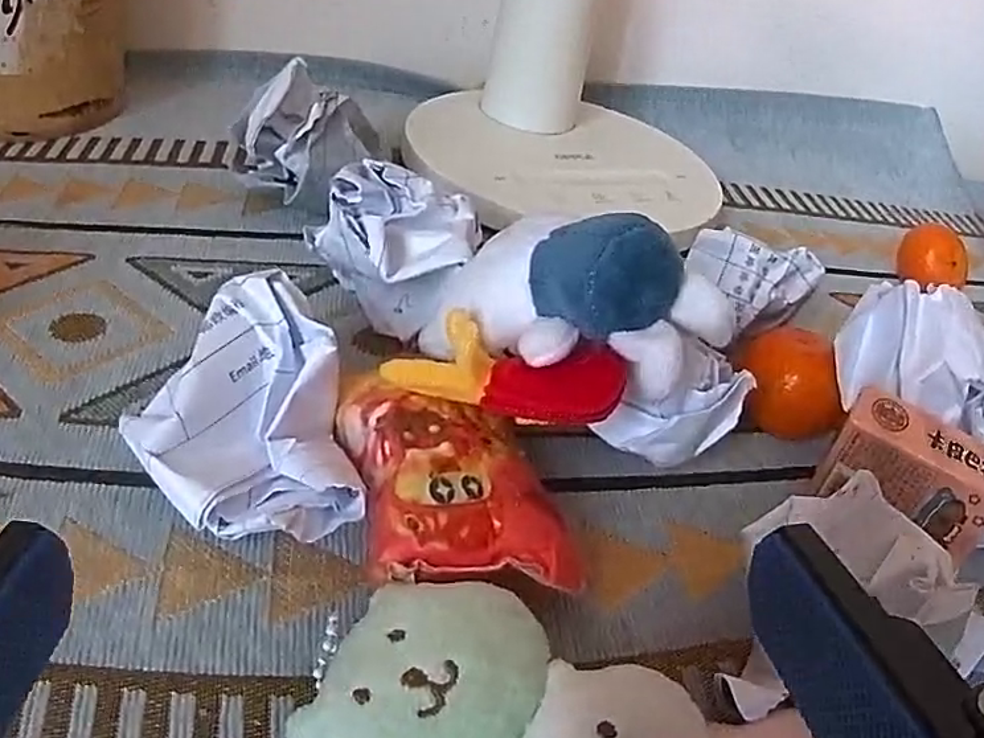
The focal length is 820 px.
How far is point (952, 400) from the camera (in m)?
0.205
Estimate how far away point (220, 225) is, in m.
0.317
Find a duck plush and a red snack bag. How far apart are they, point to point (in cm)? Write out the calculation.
Duck plush: pixel (556, 286), depth ≈ 19.7 cm
Red snack bag: pixel (460, 507), depth ≈ 17.6 cm
Offset in the image plane ≈ 5.5 cm
Depth offset = 19.7 - 17.6 = 2.1 cm
Total distance = √(offset in the image plane² + depth offset²) = √(5.5² + 2.1²) = 5.9 cm
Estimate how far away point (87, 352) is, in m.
0.242
